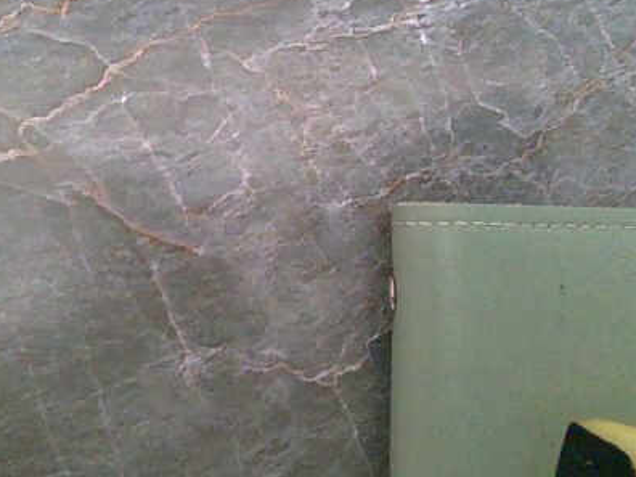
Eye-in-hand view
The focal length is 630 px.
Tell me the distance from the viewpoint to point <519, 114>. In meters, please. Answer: approximately 0.129 meters
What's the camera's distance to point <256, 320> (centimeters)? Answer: approximately 11.6 centimeters
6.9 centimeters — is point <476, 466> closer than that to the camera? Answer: no
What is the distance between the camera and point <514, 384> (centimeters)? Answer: approximately 11.6 centimeters
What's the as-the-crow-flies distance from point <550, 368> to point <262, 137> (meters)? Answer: approximately 0.066 meters
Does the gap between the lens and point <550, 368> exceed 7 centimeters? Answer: yes
